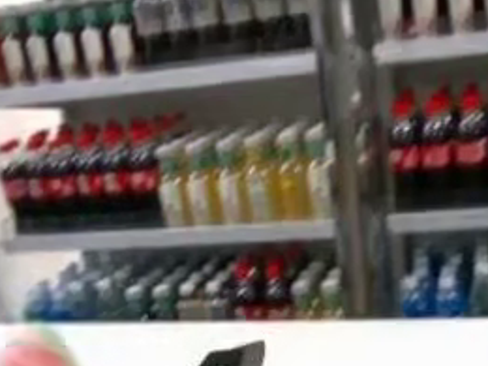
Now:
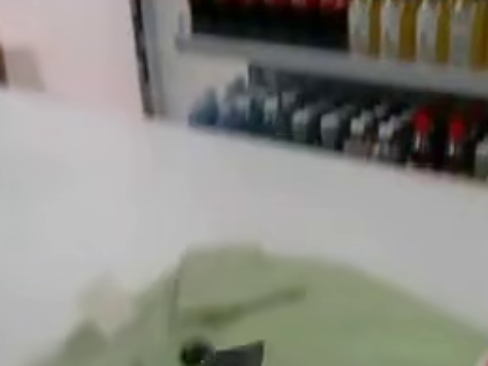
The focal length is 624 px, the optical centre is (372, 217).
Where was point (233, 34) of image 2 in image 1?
[58, 227]
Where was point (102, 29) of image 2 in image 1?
out of view
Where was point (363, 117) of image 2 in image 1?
[191, 277]
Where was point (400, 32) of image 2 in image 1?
[208, 200]
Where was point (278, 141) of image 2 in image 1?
[116, 316]
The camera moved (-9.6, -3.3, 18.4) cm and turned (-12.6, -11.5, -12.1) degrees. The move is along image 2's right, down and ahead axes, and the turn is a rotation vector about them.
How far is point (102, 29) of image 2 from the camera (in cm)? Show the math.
Match in image 1: out of view, so can't triangulate
Depth ≈ 233.4 cm
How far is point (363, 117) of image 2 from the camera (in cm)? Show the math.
Match in image 1: (191, 277)
Lens distortion: small
Without the rotation = (191, 277) rotated by (12.6, 11.5, 12.1) degrees = (326, 115)
Shift in x = 326 - 363 = -37 px
Pixels from centre = 326 - 372 = -46 px
Depth = (focal length × move right - pixels from centre × move ahead) / shift = (624 × (-9.6) - (-46) × 18.4) / (-37) = (-5990.4 - (-846.4)) / (-37) = -5144 / (-37) = 139.0 cm
